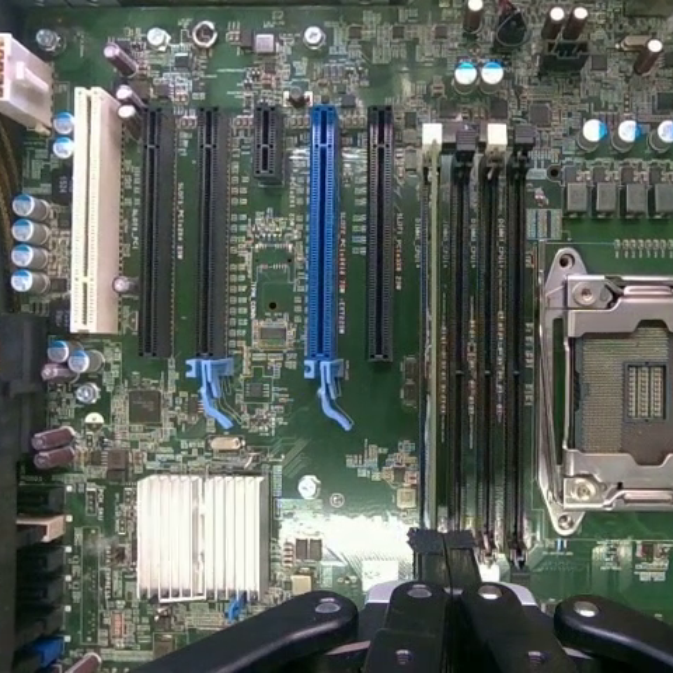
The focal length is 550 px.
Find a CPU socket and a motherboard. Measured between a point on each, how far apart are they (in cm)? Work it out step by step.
CPU socket: pixel (651, 421), depth ≈ 19.6 cm
Motherboard: pixel (487, 267), depth ≈ 20.0 cm
Gap across the image ≈ 8.0 cm
Depth gap = 20.0 - 19.6 = 0.4 cm
Total distance = √(gap across the image² + depth gap²) = √(8.0² + 0.4²) = 8.0 cm
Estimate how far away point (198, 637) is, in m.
0.202
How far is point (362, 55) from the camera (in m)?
0.203
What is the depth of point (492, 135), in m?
0.183
